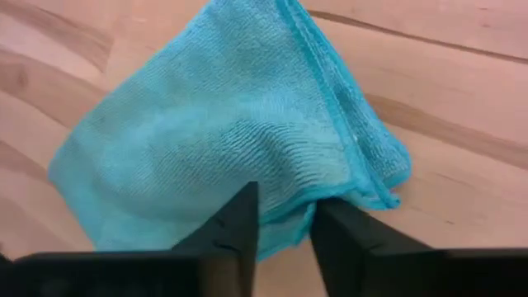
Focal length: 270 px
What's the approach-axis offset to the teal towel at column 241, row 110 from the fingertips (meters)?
0.048 m
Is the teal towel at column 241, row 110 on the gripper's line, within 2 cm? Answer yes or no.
No
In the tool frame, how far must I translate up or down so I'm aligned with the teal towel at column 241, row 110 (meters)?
Up 0.023 m
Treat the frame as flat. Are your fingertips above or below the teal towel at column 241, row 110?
Below
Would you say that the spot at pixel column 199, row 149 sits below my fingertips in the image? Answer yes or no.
No
